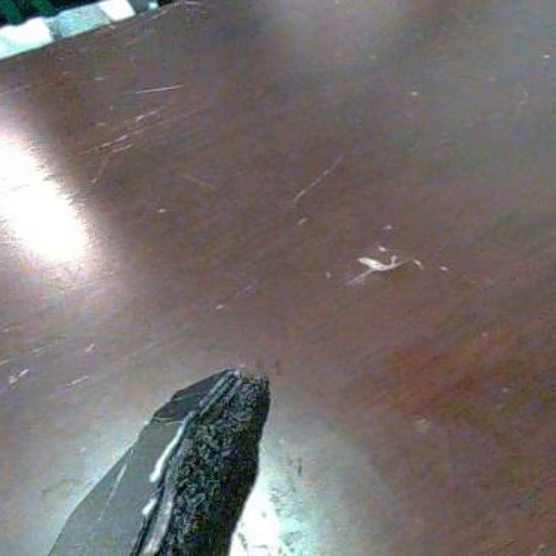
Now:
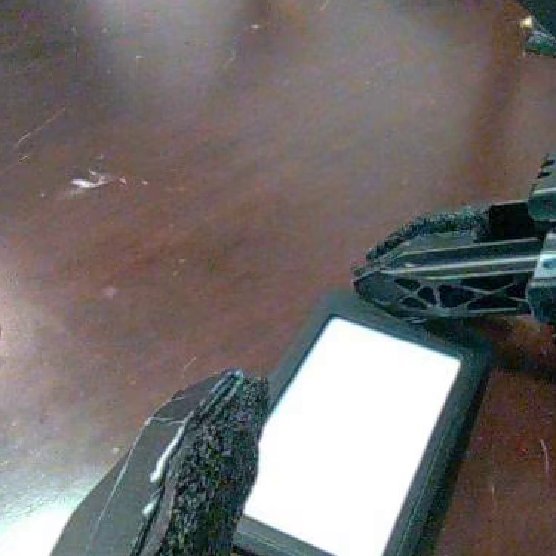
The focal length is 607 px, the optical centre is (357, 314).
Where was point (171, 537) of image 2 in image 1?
on the gripper
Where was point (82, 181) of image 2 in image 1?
[371, 260]
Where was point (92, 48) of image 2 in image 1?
[361, 81]
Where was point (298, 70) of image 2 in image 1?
out of view
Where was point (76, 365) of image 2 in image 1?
[394, 530]
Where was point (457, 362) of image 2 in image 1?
out of view
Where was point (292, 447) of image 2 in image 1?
out of view
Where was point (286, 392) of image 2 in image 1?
out of view
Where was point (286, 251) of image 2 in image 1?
out of view
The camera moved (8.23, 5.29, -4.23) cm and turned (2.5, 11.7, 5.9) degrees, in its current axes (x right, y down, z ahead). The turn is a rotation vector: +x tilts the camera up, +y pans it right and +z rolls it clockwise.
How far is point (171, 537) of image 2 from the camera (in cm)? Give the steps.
Match in image 1: it moves with the camera, so can't triangulate
Depth: about 6.9 cm
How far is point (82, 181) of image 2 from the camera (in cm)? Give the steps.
Match in image 1: (371, 260)
Lens distortion: small
Corrected for the turn = (371, 260) rotated by (-2.5, -11.7, -5.9) degrees = (242, 291)
Parallax in x = 242 - 82 = 160 px
Pixels from centre = 242 - 357 = -115 px
Depth = (focal length * move right - pixels from centre * move ahead) / parallax = (607 * 8.23 - (-115) * (-4.23)) / 160 = (4995.61 - 486.45) / 160 = 4509.16 / 160 = 28.2 cm
